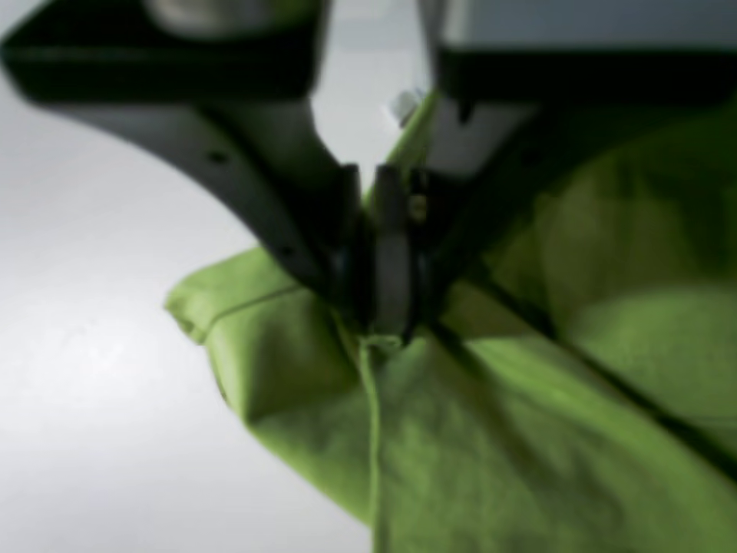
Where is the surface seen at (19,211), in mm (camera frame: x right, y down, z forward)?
(-129, -24, 155)

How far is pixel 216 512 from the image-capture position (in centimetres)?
11.7

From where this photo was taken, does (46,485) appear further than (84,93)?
Yes

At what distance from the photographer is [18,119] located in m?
0.168

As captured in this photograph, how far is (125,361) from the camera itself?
13.3 centimetres

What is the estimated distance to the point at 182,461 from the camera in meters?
0.122

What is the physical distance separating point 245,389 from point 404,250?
56mm

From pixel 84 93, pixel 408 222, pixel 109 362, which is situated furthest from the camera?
pixel 109 362

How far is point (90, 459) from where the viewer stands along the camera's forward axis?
0.413 ft

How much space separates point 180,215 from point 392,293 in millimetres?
93

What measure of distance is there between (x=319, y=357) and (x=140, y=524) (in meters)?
0.070

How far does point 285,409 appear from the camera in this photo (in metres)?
0.110

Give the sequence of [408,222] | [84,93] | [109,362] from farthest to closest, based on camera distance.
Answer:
[109,362] > [408,222] > [84,93]

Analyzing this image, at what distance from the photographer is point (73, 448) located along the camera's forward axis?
128mm

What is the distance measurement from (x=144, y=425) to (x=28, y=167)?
112mm

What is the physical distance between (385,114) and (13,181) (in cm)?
14.3

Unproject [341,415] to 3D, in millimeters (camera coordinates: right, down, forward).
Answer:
(-7, 38, 111)

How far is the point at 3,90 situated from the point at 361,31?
152 millimetres

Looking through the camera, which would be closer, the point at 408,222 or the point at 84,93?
the point at 84,93

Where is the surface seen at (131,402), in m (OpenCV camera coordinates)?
(-0.073, 0.039, 0.129)

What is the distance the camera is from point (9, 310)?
14.4 centimetres

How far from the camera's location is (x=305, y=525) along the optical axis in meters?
0.114

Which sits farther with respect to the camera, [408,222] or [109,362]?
[109,362]
